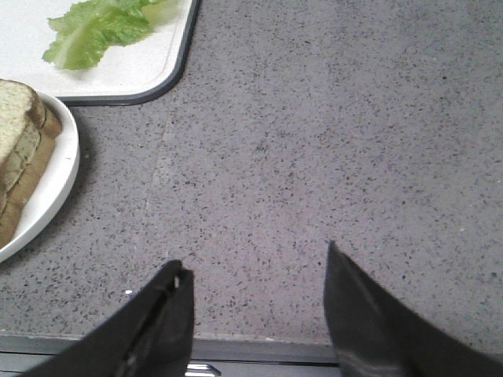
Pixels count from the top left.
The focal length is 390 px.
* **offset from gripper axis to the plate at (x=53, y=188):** 16 centimeters left, 4 centimeters down
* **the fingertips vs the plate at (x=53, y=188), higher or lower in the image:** lower
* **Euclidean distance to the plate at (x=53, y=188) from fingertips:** 24 centimeters
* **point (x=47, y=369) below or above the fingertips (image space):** below
